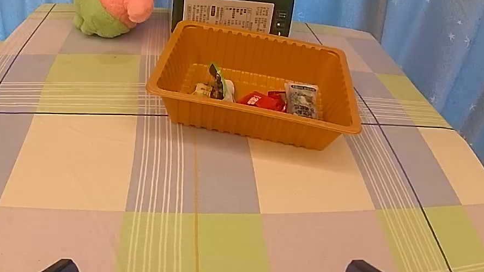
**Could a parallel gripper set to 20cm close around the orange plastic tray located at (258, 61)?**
no

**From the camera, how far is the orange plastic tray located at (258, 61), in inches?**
25.4in

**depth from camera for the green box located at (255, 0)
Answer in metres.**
0.639m

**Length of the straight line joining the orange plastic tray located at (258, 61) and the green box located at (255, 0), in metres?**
0.107m

